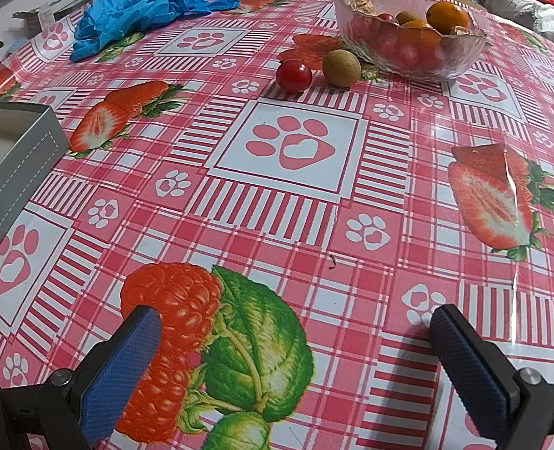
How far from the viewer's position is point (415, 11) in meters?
0.226

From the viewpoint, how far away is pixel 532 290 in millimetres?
110

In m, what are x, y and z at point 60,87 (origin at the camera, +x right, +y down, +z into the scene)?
(-0.219, -0.136, 0.244)

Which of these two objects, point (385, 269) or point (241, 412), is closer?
point (241, 412)

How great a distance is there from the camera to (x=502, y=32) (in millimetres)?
303

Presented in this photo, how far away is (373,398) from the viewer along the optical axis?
0.313 ft

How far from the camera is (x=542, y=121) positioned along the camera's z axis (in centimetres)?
18.3

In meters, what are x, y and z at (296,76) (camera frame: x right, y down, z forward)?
(0.012, -0.093, 0.184)

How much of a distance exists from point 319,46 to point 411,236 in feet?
0.632

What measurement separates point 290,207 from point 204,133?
0.246 ft

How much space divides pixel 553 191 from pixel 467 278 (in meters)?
0.103

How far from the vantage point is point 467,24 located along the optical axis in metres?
0.191

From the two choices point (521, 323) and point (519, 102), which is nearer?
point (521, 323)

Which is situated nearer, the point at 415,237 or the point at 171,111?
the point at 415,237

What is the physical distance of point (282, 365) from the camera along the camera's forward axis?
0.105 m

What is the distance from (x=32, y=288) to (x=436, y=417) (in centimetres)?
18.6

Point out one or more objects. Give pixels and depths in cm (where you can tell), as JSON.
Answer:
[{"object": "loose tomato", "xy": [293, 75], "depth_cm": 18.4}, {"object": "glass bowl", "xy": [458, 56]}, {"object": "loose longan", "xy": [341, 69], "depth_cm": 18.6}]

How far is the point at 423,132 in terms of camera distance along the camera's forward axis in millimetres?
171
